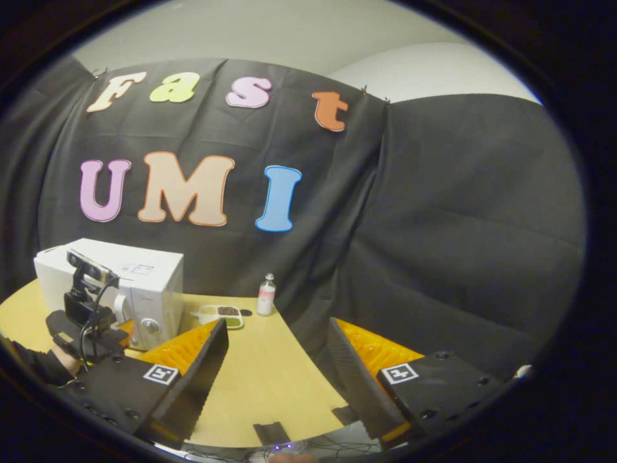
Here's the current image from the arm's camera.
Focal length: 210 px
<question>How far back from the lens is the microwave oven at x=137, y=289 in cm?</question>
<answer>roughly 31 centimeters</answer>
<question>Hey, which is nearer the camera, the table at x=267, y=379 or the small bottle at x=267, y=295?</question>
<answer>the table</answer>
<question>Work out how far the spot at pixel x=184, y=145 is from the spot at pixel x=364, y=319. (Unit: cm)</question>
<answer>roughly 117 centimeters</answer>
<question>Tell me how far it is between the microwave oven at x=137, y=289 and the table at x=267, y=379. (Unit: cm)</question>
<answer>roughly 42 centimeters</answer>
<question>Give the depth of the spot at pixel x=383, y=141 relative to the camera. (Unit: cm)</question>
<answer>roughly 89 centimeters</answer>
